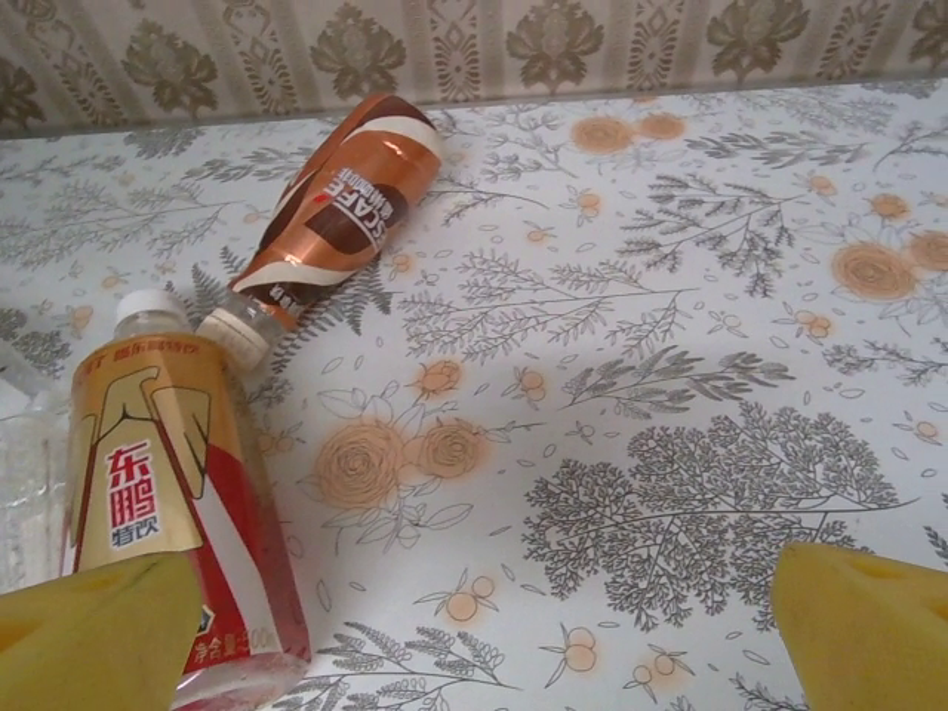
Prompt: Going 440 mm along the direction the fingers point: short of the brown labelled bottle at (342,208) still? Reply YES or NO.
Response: NO

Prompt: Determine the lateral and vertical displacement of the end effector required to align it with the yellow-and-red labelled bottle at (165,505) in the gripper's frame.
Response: Shift 103 mm to the left and 52 mm down.

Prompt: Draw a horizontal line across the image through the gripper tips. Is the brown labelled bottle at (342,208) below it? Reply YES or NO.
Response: NO.

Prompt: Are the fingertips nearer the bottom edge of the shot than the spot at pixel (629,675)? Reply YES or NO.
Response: NO.

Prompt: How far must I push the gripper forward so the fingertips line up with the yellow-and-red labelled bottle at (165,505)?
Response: Close to 80 mm.

